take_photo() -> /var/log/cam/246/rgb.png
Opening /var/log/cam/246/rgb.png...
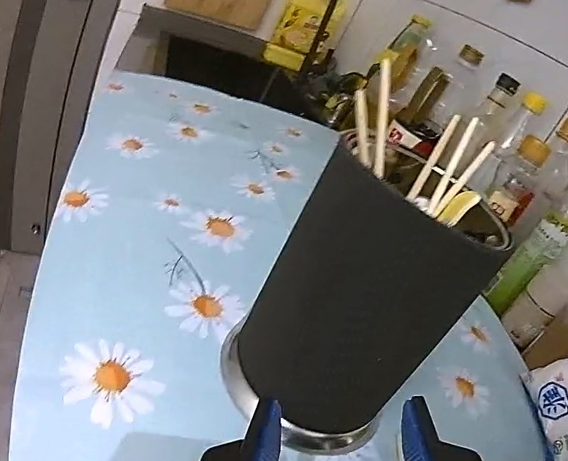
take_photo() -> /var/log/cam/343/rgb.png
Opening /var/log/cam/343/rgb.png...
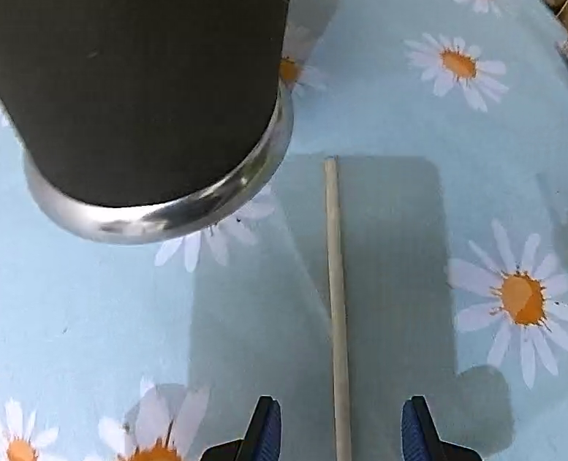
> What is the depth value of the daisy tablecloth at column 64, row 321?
148 mm
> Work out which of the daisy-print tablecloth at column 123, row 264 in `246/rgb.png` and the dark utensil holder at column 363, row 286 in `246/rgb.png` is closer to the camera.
The dark utensil holder
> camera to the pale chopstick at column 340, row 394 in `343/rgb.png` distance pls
144 mm
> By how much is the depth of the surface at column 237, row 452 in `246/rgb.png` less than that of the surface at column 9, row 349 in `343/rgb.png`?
51 mm
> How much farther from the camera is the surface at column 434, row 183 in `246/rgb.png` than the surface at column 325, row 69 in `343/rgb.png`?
57 mm
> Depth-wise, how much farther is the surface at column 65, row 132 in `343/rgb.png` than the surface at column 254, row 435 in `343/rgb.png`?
24 mm
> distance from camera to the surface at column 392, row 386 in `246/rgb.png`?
245 mm
